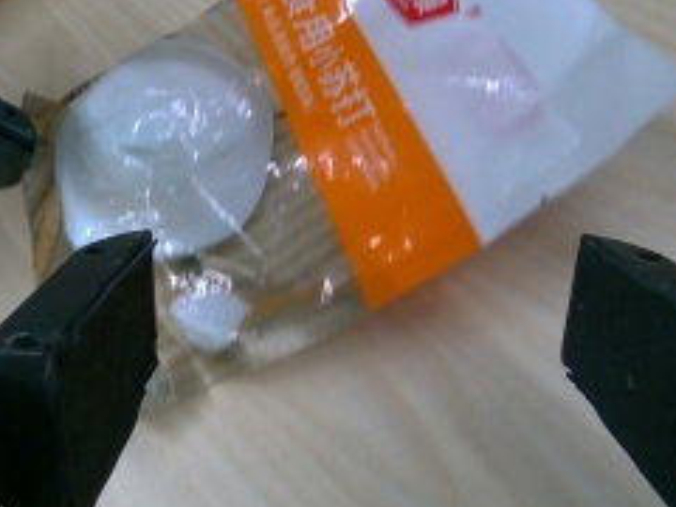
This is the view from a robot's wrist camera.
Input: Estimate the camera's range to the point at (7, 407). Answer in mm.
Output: 64 millimetres.
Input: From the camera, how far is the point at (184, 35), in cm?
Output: 22.4 centimetres.
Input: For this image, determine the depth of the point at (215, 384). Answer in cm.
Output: 19.8 centimetres.
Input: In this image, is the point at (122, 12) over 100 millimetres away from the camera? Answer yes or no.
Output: Yes.
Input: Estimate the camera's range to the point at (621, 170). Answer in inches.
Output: 7.9 inches.
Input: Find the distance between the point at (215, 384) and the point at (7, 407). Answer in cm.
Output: 13.7 centimetres.
